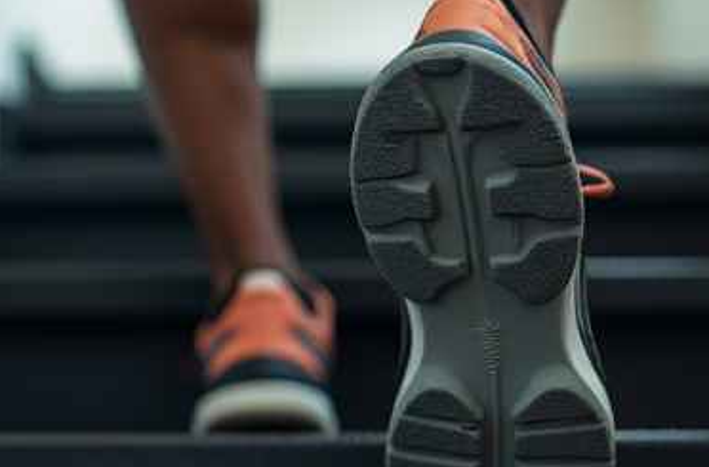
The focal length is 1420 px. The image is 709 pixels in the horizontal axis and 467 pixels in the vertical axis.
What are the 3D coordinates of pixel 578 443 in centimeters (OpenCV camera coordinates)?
(11, 11, 73)

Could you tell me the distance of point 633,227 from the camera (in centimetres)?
155

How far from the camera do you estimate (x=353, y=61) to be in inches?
156

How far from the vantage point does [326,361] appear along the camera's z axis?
3.54 feet

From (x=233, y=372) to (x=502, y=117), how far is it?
0.40 metres

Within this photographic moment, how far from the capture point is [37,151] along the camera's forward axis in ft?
6.53

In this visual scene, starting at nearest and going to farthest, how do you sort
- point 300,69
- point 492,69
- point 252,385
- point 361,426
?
point 492,69 → point 252,385 → point 361,426 → point 300,69

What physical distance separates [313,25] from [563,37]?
696 millimetres

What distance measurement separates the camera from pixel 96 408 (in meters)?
1.20

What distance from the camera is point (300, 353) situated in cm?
104

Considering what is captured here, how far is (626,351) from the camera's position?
1.18 metres

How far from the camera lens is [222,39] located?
114cm

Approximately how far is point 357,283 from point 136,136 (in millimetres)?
867

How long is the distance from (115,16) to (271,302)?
2.81 metres

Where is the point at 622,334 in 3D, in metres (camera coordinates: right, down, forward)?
(0.22, 0.08, 1.19)

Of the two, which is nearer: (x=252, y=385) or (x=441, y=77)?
(x=441, y=77)

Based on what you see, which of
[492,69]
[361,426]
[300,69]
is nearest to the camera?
[492,69]

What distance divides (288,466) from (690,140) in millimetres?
1185

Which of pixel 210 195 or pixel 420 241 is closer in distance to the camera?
pixel 420 241

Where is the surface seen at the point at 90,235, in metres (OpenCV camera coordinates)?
(-0.29, 0.00, 1.58)

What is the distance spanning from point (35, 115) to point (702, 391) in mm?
1120

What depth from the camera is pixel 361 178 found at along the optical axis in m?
0.70

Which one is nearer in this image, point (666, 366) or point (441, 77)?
point (441, 77)
